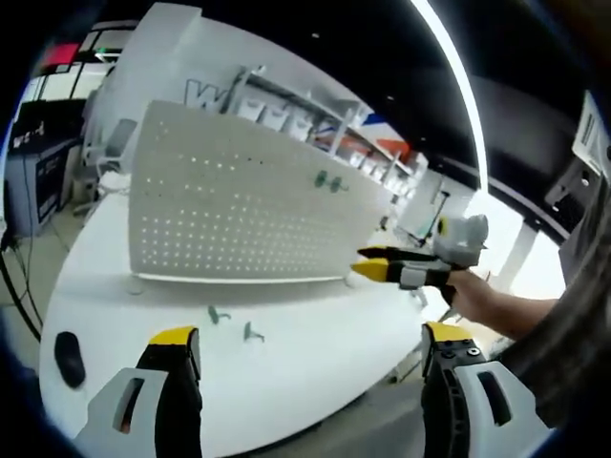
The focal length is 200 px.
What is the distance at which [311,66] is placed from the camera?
7.500 ft

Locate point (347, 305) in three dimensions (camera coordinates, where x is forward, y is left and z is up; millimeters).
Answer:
(602, -122, -227)

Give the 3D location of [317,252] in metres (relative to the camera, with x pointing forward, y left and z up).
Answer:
(0.594, -0.027, -0.056)

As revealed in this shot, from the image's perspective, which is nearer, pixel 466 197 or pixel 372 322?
pixel 372 322

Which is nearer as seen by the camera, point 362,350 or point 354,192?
point 362,350

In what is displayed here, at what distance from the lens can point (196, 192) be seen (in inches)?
13.03

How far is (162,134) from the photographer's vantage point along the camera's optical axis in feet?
0.80

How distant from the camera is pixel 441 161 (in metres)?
4.09

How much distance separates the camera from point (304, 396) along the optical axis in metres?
0.28

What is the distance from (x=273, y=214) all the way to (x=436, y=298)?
3.405 ft

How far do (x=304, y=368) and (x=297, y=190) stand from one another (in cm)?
38.2

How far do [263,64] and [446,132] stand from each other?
129.58 inches

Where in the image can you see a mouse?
(69,358)

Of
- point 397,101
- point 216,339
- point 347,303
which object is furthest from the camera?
point 397,101

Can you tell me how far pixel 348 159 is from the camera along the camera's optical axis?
3023mm

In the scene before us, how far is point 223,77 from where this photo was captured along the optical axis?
1860 millimetres

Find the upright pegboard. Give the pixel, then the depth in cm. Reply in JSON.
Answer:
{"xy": [239, 205], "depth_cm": 39.4}

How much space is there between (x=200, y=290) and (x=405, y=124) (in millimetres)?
4295

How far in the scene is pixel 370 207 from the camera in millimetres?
620
